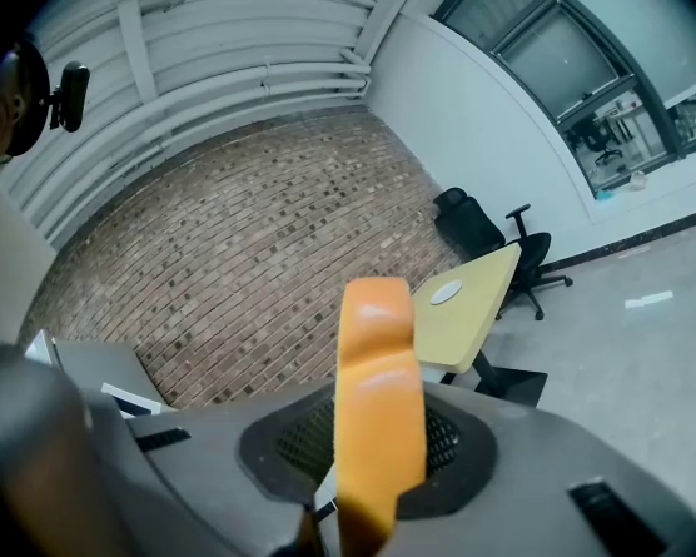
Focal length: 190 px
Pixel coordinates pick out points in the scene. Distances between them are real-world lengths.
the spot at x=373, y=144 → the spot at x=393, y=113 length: 0.52 meters.
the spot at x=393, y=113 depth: 1.62 meters.
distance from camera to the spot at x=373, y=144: 1.61 meters.
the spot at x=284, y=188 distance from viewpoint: 1.23 meters.
